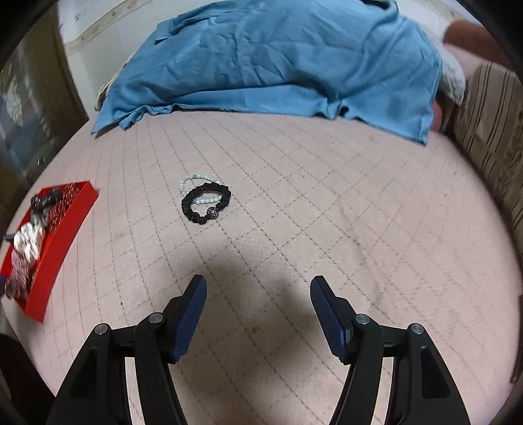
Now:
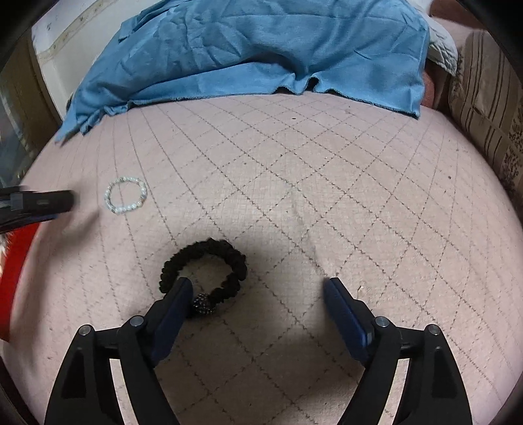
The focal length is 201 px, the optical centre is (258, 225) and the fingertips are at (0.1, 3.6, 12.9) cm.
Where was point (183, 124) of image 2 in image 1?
[241, 135]
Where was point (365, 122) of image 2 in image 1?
[384, 148]
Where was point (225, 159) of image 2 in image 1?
[287, 171]
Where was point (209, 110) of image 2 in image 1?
[262, 126]
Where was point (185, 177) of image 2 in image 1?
[257, 182]
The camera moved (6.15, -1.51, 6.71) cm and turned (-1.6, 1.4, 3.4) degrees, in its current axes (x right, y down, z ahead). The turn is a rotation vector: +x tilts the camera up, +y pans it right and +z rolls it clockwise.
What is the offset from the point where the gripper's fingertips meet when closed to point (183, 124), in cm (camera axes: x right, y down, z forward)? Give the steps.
In image 1: (241, 135)
Lens distortion: too large to triangulate
Depth: about 24.9 cm
Right of the camera: about -10.8 cm
Down from the camera: about -14.6 cm
Offset = (right, down, depth) - fingertips = (-10.8, -14.6, 24.9) - (0.1, 3.6, 12.9) = (-10.9, -18.2, 12.0) cm
Between the fingers? no
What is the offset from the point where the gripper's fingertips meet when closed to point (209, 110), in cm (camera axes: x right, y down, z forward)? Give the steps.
In image 1: (262, 126)
Lens distortion: too large to triangulate
Depth: about 26.5 cm
Right of the camera: about -7.4 cm
Down from the camera: about -17.7 cm
Offset = (right, down, depth) - fingertips = (-7.4, -17.7, 26.5) - (0.1, 3.6, 12.9) = (-7.5, -21.3, 13.6) cm
Between the fingers? no
